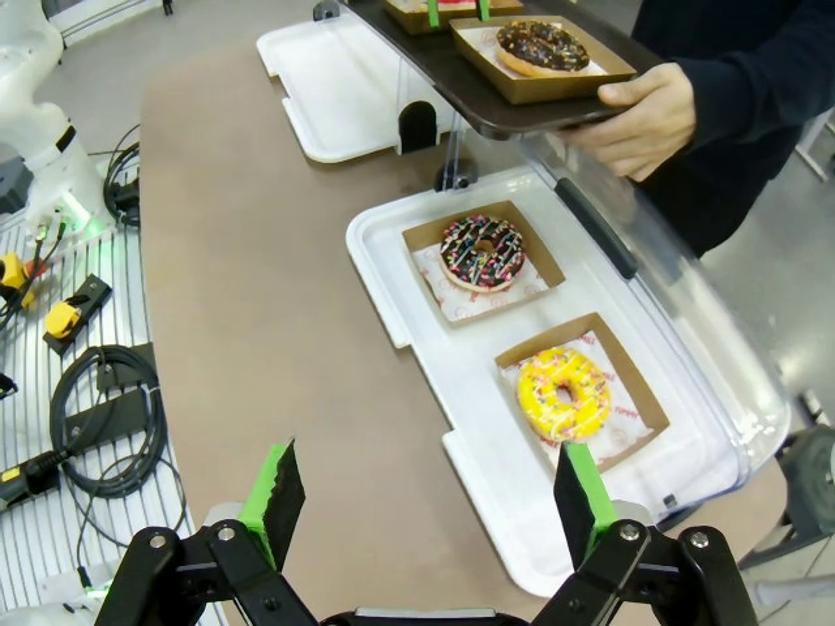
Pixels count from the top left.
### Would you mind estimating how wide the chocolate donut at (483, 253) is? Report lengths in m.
Around 0.089 m, I'd say.

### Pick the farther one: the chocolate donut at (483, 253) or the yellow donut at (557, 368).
That's the chocolate donut.

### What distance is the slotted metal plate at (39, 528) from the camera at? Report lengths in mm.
Depth: 486 mm.

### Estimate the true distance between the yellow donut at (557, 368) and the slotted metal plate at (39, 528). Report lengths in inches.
I get 29.1 in.

